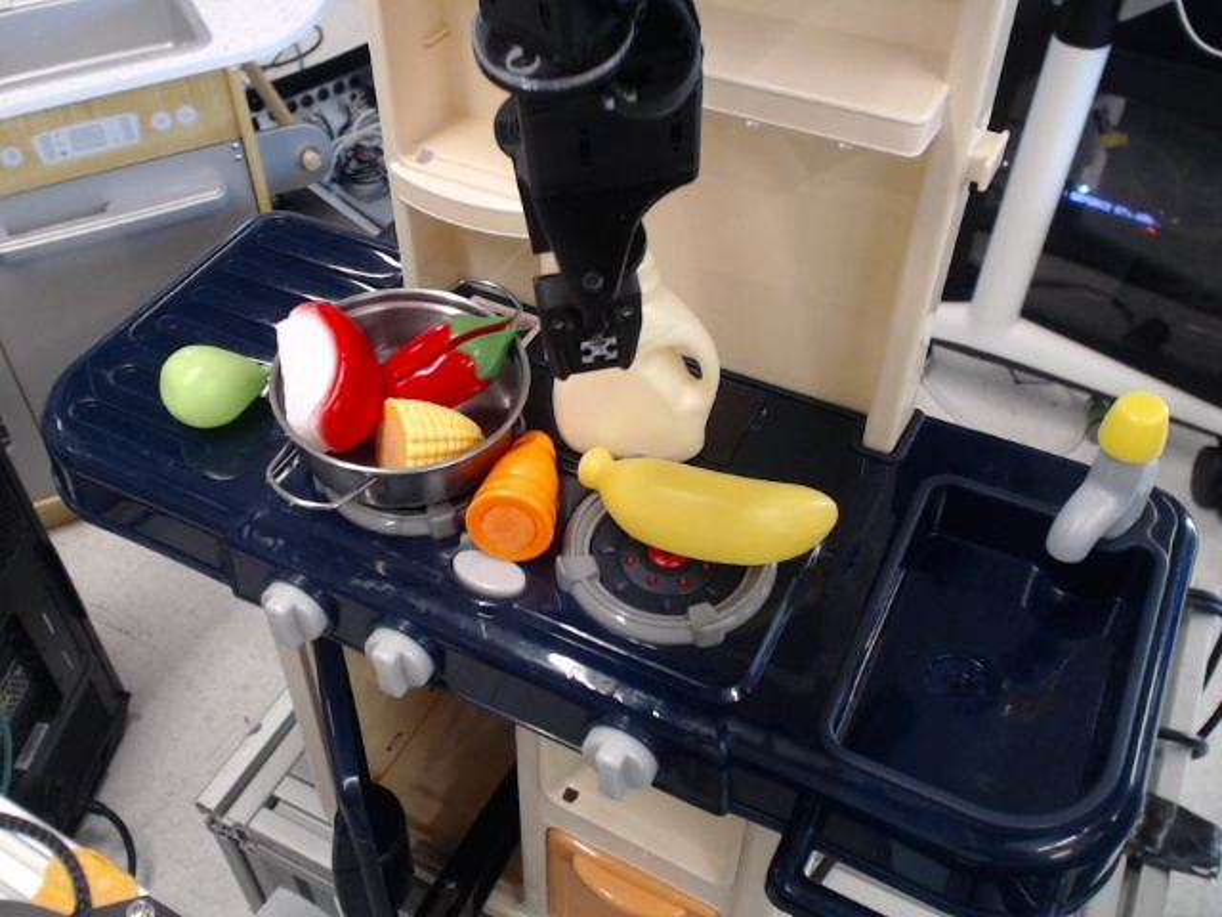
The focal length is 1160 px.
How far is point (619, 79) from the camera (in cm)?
28.2
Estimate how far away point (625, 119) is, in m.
0.293
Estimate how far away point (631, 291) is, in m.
0.318
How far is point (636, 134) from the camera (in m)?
0.299
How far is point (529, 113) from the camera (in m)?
0.286
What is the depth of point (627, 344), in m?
0.332
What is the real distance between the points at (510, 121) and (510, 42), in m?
0.072
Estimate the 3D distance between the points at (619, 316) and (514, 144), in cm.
7.3
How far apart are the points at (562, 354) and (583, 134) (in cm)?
6.3
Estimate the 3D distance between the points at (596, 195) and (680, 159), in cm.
2.5
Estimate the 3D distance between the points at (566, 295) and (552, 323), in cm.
0.9
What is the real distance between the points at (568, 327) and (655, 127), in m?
0.058
